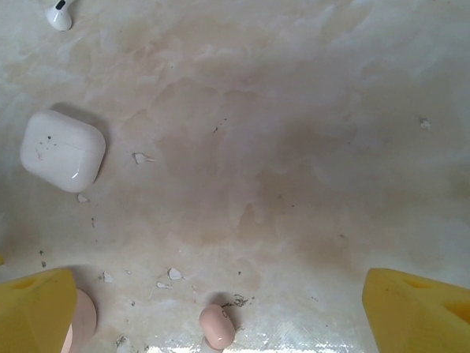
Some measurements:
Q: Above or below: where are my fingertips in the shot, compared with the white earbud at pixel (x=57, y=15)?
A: Below
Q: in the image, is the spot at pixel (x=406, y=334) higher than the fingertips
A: No
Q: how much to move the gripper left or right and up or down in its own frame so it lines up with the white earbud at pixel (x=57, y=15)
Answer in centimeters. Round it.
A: Left by 11cm / up by 7cm
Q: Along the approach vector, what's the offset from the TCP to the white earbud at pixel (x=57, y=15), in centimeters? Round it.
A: 16cm
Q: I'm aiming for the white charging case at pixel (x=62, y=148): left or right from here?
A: Left
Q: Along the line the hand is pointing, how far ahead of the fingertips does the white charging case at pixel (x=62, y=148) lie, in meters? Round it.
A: 0.11m
